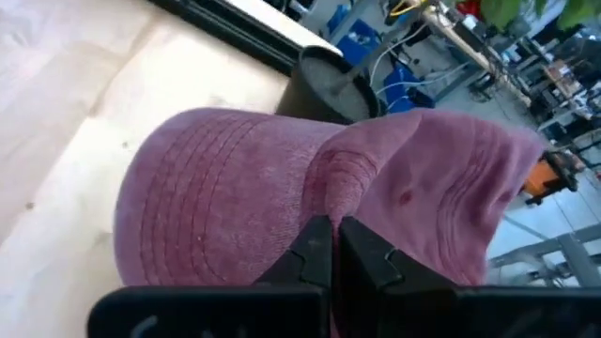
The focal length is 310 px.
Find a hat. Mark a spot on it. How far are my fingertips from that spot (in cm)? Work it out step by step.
Where the fingertips would meet: pixel (332, 223), depth ≈ 10.9 cm
Hat: pixel (237, 172), depth ≈ 12.6 cm
Ahead = object depth − fingertip depth = 12.6 − 10.9 = 1.7 cm
Right of the fingertips ≈ -3.8 cm
Down from the fingertips ≈ -1.8 cm
Straight-line distance = √(ahead² + right² + down²) = √(1.7² + (-3.8)² + (-1.8)²) = 4.5 cm
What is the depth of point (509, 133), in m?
0.141
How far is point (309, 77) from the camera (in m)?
0.333
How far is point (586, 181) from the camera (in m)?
4.671
